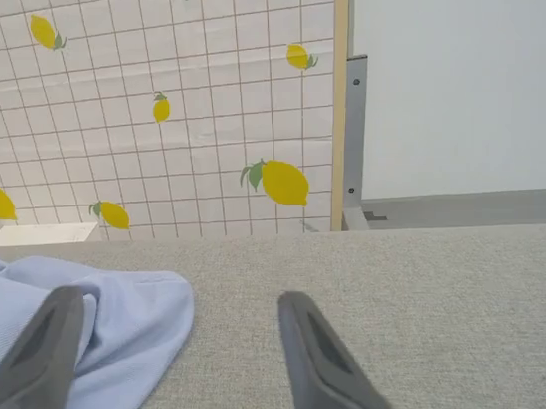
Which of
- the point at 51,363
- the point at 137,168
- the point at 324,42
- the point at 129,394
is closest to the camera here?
the point at 51,363

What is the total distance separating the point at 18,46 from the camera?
0.80 metres

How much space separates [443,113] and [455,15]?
17.1 centimetres

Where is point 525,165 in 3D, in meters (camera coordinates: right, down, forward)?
(0.480, -0.071, 1.087)

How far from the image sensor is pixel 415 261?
359 millimetres

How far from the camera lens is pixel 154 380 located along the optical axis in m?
0.24

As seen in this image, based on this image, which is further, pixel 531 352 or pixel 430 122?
pixel 430 122

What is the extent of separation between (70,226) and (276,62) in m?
0.50

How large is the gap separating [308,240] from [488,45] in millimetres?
752

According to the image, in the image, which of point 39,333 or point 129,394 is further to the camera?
point 129,394

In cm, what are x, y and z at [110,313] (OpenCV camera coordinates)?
(-8.6, 5.9, 25.0)

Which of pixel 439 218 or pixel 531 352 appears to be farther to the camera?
pixel 439 218

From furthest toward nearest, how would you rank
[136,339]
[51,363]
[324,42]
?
[324,42], [136,339], [51,363]

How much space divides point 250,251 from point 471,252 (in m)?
0.15

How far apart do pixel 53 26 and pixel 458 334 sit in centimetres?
78.1

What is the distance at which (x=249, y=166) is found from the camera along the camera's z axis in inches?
35.17

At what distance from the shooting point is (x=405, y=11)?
96.9 centimetres

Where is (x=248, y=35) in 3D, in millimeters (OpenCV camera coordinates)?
(-41, -262, 805)

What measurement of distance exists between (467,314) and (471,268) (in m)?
0.06

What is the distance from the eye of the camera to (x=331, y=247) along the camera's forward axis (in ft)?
1.27

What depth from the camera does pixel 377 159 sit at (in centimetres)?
108.5

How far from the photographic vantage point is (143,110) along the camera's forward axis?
85.3cm

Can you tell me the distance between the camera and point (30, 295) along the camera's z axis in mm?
221
